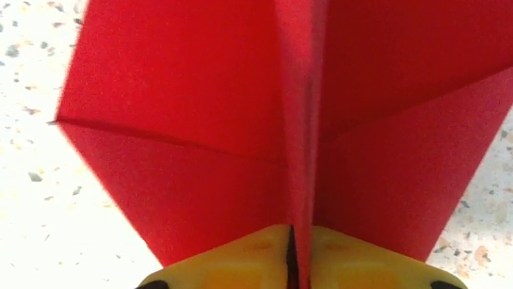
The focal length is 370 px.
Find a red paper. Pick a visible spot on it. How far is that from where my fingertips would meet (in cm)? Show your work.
Where the fingertips would meet: at (297, 243), depth ~ 9.3 cm
Red paper: at (300, 43), depth ~ 8.4 cm
Forward = object depth - fingertip depth = 8.4 - 9.3 = -0.9 cm
Right of the fingertips ~ 0.1 cm
Down from the fingertips ~ -4.9 cm
Straight-line distance = sqrt(forward**2 + right**2 + down**2) = sqrt((-0.9)**2 + 0.1**2 + (-4.9)**2) = 5.0 cm
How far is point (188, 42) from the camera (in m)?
0.087
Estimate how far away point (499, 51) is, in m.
0.084
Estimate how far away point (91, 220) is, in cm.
10.5
